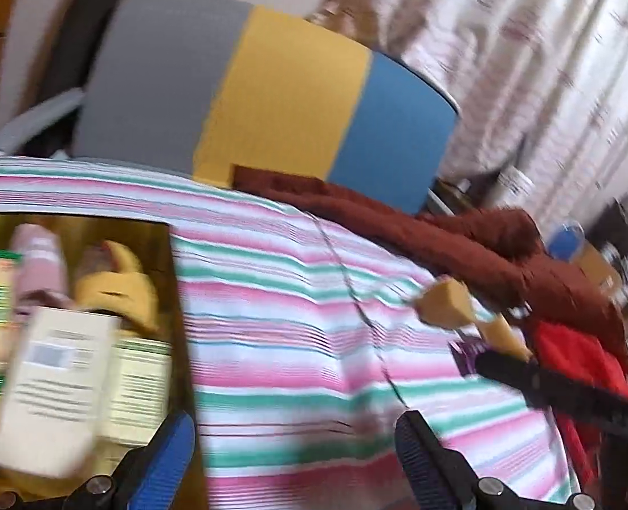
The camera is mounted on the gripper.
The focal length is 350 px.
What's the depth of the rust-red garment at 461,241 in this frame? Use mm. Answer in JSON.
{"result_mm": 552}
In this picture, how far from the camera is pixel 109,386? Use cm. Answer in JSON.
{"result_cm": 15.6}
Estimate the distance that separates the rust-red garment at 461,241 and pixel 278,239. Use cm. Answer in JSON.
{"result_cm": 31.4}
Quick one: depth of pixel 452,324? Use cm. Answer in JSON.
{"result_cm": 43.1}
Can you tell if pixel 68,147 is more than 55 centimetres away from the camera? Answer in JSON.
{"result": true}
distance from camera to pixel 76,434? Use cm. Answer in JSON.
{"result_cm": 11.1}
